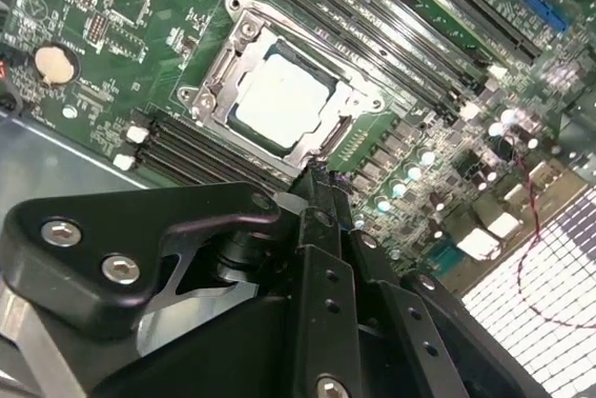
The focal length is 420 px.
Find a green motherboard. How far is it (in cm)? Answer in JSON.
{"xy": [455, 56], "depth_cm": 22.3}
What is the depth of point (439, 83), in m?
0.231
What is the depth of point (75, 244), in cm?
6.9
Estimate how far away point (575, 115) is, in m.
0.238
